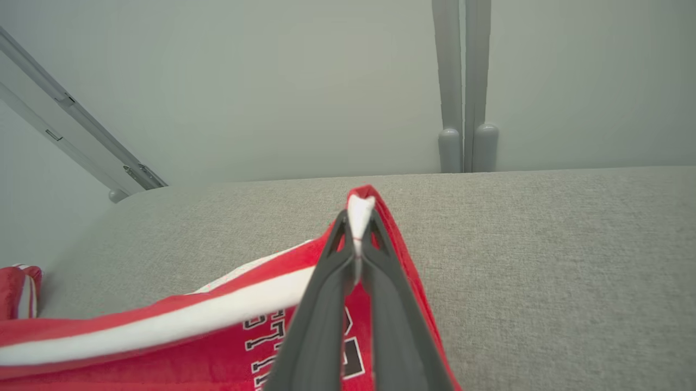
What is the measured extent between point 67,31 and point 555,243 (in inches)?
37.35

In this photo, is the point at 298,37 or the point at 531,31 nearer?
the point at 531,31

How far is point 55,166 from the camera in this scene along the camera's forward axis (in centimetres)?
67.0

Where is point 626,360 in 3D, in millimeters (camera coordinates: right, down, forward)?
(144, 86, 131)

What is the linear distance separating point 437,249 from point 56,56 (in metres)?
0.975

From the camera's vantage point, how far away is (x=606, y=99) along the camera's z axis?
40.3 centimetres

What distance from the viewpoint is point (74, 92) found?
0.708m

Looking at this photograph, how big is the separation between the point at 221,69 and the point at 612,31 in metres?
0.650

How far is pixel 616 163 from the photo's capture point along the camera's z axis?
0.474 m

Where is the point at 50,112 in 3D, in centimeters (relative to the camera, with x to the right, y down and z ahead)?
(-79.8, -22.2, 67.6)

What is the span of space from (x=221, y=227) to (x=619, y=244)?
356 mm

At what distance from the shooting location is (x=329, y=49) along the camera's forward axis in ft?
1.510

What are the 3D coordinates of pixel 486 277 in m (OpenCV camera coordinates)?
(0.095, 0.057, 0.184)

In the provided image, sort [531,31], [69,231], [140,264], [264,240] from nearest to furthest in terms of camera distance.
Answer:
[264,240] < [140,264] < [531,31] < [69,231]

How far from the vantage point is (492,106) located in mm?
463

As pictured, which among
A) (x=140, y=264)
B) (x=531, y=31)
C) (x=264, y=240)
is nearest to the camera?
(x=264, y=240)

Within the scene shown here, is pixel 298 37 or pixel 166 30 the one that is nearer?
pixel 298 37

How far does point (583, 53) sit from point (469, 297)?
1.375 ft

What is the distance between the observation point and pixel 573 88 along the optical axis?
15.99 inches

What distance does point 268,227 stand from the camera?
0.287m

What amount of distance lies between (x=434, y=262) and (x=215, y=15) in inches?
21.34

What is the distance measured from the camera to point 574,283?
0.165 metres

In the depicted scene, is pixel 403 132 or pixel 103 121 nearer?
pixel 403 132
